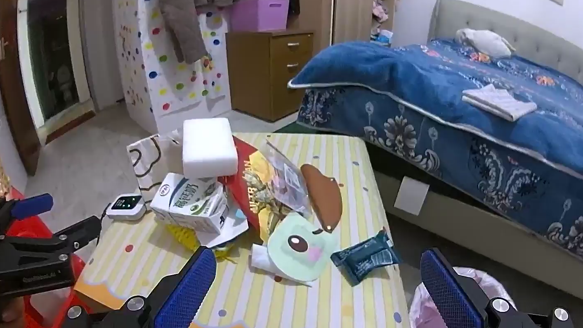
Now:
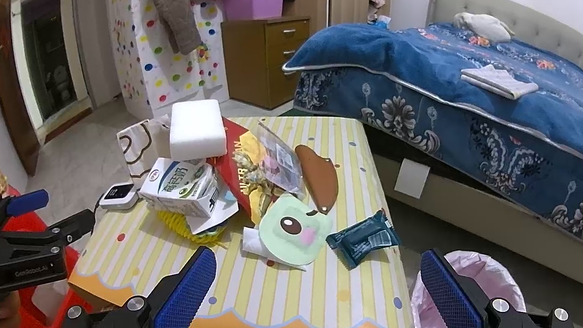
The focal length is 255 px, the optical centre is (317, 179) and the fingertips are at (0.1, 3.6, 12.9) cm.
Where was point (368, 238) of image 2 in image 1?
[370, 257]
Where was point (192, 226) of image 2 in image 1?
[201, 242]
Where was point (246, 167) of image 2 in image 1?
[255, 186]
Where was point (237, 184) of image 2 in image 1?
[247, 203]
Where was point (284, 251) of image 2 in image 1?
[292, 267]
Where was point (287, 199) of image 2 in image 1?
[294, 218]
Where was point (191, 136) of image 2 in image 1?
[204, 156]
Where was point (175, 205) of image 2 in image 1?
[186, 221]
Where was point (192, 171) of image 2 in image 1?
[203, 188]
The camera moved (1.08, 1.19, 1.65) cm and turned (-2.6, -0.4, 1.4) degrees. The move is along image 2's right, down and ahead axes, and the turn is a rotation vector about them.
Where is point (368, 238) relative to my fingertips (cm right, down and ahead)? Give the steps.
Same point in image 1: (370, 257)
Lens distortion: small
Corrected for the turn = (370, 257) rotated by (2.6, 0.4, -1.4) degrees = (373, 243)
Parallax in x = 373 - 368 = 5 px, too small to triangulate
Depth by eye: about 28.9 cm
Right of the camera: about 5.9 cm
Down from the camera: about 6.9 cm
Offset = (right, down, depth) - fingertips = (5.9, 6.9, 28.9) - (0.1, 3.6, 12.9) = (5.8, 3.3, 16.0) cm
Between the fingers? no
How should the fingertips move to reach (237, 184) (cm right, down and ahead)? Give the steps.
Same point in image 1: (247, 203)
Lens distortion: small
Corrected for the turn = (247, 203) rotated by (2.6, 0.4, -1.4) degrees = (250, 193)
Parallax in x = 250 - 237 = 13 px
Pixels from centre = 250 - 317 = -67 px
Depth = (focal length * move right - pixels from centre * move ahead) / parallax = (255 * 1.08 - (-67) * 1.65) / 13 = (275.4 - (-110.55)) / 13 = 385.95 / 13 = 29.7 cm
Right of the camera: about -9.7 cm
Down from the camera: about 0.6 cm
Offset = (right, down, depth) - fingertips = (-9.7, 0.6, 29.7) - (0.1, 3.6, 12.9) = (-9.8, -3.0, 16.8) cm
Between the fingers? no
